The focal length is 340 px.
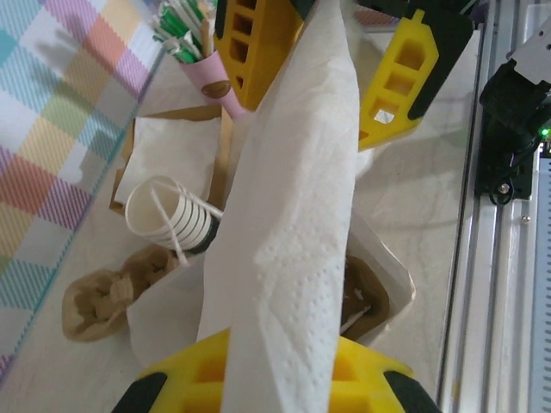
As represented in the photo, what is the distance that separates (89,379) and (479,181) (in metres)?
0.71

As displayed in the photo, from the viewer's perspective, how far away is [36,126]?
2.096 ft

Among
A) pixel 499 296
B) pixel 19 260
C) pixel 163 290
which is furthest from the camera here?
pixel 19 260

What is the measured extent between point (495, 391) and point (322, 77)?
0.49m

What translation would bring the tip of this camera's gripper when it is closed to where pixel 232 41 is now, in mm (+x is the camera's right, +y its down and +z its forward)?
(-19, -115, 69)

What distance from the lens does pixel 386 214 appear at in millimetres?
536

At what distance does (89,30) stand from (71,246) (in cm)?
45.9

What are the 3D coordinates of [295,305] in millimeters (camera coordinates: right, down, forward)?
(5, 18, 61)

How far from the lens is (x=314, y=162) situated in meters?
0.07

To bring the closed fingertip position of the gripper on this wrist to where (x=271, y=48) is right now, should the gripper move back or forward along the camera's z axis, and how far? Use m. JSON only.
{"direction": "forward", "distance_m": 0.071}

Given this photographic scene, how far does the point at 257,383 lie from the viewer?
5.8 centimetres

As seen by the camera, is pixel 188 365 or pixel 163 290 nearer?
pixel 188 365

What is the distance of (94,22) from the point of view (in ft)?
2.34

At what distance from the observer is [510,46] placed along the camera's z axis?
23.04 inches

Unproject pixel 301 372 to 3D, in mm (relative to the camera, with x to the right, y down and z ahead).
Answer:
(5, 28, 57)

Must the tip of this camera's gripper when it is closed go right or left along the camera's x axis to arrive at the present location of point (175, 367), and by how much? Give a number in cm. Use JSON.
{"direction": "left", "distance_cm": 1.9}

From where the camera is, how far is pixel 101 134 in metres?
0.77

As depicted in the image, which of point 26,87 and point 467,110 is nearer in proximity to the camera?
point 467,110

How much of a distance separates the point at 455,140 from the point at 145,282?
0.57 meters

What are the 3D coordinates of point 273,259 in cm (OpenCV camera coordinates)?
(0.1, 1.0, 6.4)

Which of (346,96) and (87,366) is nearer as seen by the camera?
(346,96)

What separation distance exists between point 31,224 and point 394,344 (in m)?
0.69

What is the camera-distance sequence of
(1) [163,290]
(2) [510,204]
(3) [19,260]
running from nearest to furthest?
1. (1) [163,290]
2. (2) [510,204]
3. (3) [19,260]

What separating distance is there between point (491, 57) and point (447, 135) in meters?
0.18

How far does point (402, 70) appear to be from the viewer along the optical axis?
0.437 ft

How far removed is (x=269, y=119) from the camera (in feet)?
0.28

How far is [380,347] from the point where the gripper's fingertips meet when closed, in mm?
433
